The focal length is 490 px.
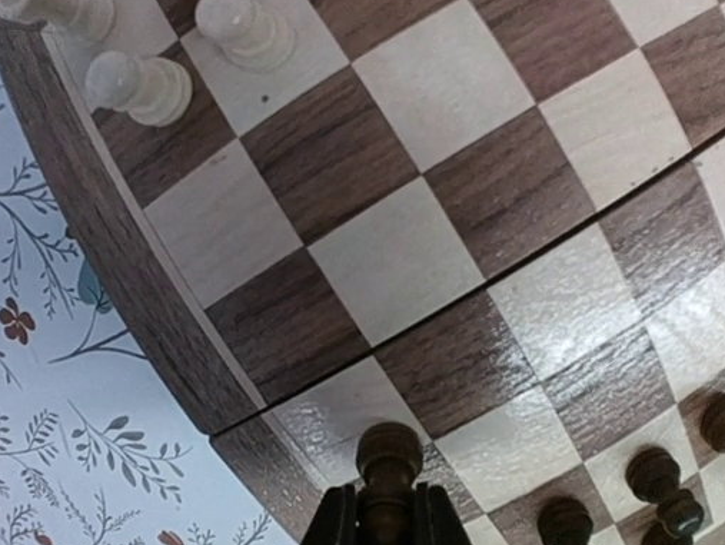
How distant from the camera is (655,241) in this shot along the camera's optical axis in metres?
0.102

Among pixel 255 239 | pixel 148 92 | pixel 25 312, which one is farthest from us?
pixel 25 312

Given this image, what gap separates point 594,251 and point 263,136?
0.263 ft

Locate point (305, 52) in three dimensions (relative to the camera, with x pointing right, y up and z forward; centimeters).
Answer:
(-1.3, 4.9, 10.1)

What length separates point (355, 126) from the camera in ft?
0.340

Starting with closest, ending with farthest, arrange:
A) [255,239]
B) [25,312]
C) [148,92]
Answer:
[148,92] < [255,239] < [25,312]

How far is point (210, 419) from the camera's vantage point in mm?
122

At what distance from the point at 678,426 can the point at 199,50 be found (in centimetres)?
15.9

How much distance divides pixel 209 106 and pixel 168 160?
16 mm

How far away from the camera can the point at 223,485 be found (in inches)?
6.19

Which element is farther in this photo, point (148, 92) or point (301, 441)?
point (301, 441)

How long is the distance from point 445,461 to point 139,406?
0.105m

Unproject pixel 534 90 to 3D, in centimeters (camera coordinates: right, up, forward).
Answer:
(3.8, 4.0, 9.8)

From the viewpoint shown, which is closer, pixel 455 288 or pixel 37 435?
pixel 455 288

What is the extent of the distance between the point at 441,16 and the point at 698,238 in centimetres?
8.2

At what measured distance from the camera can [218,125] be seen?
0.348 feet

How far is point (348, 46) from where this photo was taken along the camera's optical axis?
0.100 meters

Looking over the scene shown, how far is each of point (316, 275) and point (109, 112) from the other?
0.068 m

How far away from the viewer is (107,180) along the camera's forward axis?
11.1 cm

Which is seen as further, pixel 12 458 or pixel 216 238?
pixel 12 458

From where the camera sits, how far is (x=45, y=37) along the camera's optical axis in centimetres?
10.5

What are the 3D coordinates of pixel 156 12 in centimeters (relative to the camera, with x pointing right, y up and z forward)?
(-5.2, 6.4, 10.2)

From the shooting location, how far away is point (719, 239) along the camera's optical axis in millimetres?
100
